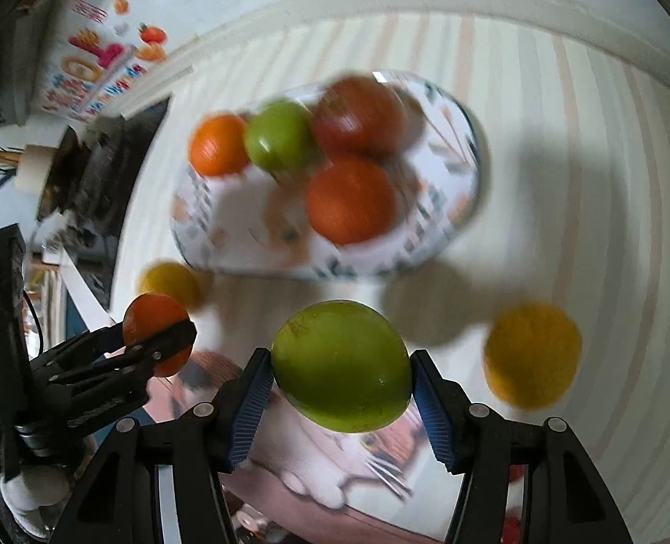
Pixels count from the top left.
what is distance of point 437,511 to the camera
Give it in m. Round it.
That's 0.14 meters.

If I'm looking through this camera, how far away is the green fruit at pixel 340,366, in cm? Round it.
Its depth is about 10 centimeters.

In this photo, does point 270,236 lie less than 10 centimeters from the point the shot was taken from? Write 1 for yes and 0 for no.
0

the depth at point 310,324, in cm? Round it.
It's 10 centimeters away.

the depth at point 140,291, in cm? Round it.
Maybe 22 centimeters.

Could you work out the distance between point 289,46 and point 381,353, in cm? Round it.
Close to 35 centimeters.

